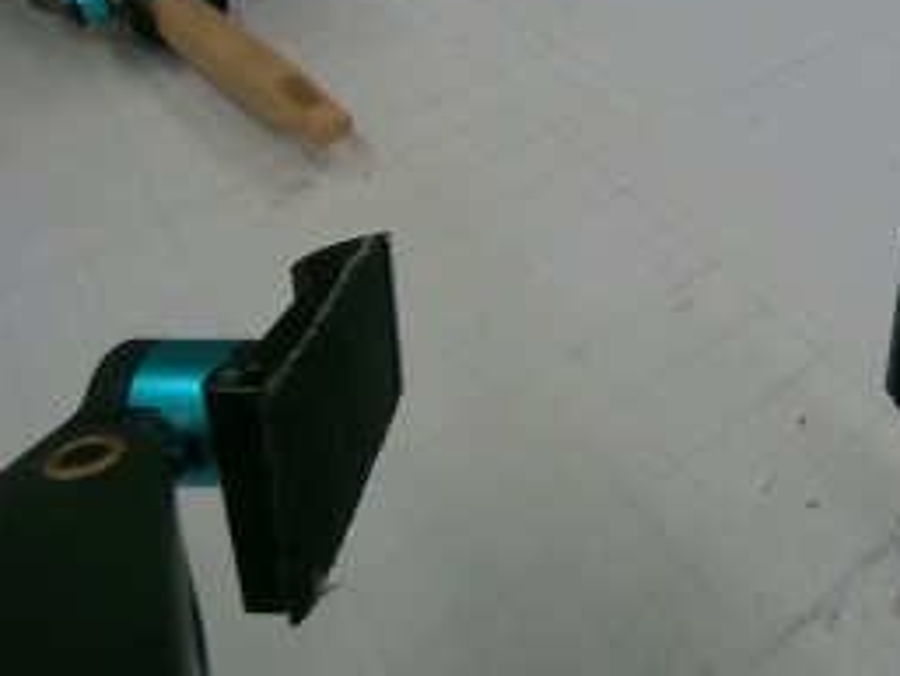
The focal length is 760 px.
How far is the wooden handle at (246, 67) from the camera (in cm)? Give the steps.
Actual span ≈ 2.2 cm
Edge pixels: (228, 93), (265, 42)
Span in the image = √((265 − 228)² + (93 − 42)²) = 63 px
Distance from the camera = focal length × actual span / span in the image = 760 × 2.2 / 63 = 26.5 cm
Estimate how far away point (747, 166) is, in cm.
24.2
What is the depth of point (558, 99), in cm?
27.2
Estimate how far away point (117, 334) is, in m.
0.207
